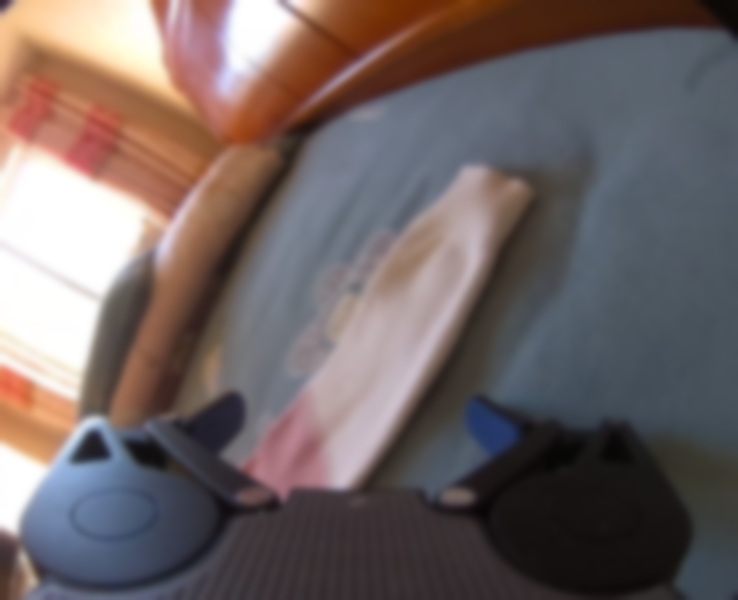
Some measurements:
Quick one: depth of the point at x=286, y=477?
204 millimeters
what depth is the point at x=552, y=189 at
137 millimeters
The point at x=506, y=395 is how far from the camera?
123 millimeters
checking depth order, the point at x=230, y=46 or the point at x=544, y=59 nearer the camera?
the point at x=544, y=59
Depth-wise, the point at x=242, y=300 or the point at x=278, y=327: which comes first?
the point at x=278, y=327
